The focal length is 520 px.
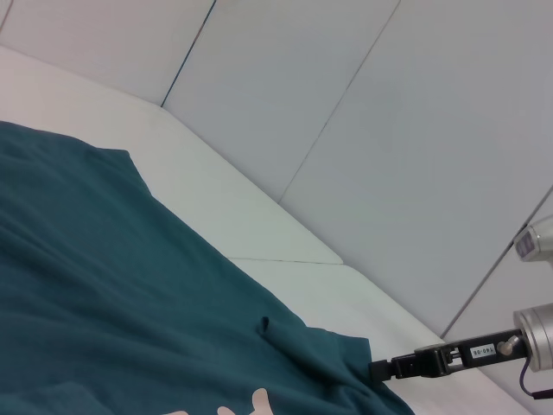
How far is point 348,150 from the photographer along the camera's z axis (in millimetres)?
953

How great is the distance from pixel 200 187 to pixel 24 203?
0.378 m

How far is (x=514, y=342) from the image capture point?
461 millimetres

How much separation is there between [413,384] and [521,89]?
47.6 centimetres

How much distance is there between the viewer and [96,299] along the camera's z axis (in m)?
0.383

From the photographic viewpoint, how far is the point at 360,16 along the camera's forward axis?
0.960 m

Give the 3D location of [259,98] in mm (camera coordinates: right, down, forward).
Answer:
(-22, -230, 1071)

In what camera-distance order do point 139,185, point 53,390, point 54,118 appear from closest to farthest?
1. point 53,390
2. point 139,185
3. point 54,118

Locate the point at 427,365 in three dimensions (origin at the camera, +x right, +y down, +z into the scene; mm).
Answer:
(142, 140, 482)

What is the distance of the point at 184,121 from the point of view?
1.169m

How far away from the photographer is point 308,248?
864 millimetres

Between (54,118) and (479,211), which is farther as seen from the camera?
(479,211)

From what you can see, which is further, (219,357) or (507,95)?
(507,95)

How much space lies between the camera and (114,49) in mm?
1039

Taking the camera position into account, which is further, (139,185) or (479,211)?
(479,211)

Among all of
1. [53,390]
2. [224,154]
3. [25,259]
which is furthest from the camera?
[224,154]

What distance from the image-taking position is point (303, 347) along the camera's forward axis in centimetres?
48.5

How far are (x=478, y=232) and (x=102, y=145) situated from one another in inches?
22.46

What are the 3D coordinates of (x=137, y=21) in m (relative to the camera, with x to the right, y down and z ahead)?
(-0.260, -0.372, 1.039)

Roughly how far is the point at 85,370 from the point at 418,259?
640mm

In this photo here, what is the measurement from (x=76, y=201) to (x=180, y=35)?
70.0 centimetres

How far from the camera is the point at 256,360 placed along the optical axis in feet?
1.467

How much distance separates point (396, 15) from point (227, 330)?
69.3cm
